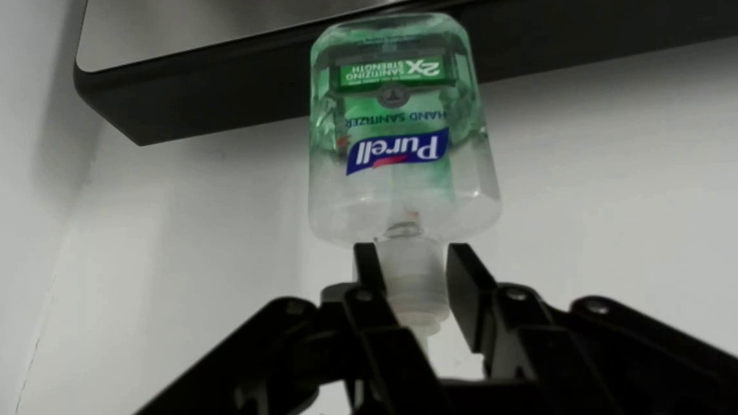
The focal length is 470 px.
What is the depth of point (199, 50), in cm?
24.7
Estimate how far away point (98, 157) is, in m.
0.394
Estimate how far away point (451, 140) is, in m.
0.171
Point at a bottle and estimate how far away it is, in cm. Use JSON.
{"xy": [403, 194], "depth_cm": 16.4}
